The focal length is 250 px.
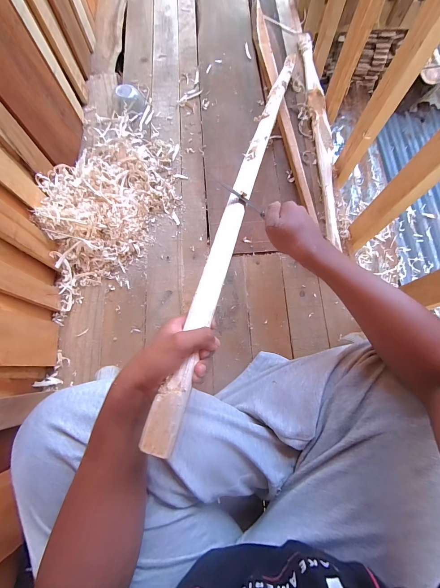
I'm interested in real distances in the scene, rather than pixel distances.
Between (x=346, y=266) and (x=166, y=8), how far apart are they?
115.8cm

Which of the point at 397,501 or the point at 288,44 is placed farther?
the point at 288,44

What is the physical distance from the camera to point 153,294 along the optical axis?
0.585m

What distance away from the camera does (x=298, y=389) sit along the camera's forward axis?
0.402 meters

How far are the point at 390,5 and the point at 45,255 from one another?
147.0 centimetres

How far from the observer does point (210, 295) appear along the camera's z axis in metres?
0.323

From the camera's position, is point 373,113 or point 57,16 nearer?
point 373,113

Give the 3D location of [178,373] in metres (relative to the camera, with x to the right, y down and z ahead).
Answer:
(-0.045, 0.086, 0.272)

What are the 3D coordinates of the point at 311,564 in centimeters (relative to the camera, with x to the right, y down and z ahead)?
(8.8, 26.2, 24.3)

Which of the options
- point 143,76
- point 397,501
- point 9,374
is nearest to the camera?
point 397,501

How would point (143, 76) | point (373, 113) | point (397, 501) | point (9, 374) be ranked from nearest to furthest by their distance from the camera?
point (397, 501), point (9, 374), point (373, 113), point (143, 76)

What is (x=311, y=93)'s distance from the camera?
71.3 centimetres

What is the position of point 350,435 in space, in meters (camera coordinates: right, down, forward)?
(0.179, 0.194, 0.344)

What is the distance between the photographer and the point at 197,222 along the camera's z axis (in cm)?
63.6

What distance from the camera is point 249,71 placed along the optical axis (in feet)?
2.609

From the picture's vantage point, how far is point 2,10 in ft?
1.530

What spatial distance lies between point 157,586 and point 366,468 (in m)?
0.297

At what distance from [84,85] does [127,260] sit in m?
0.577

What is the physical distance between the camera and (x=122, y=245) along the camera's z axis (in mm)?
586

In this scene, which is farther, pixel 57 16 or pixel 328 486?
pixel 57 16

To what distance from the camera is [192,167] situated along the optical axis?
68.5 cm

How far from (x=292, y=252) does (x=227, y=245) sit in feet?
0.345

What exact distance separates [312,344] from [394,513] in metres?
0.292
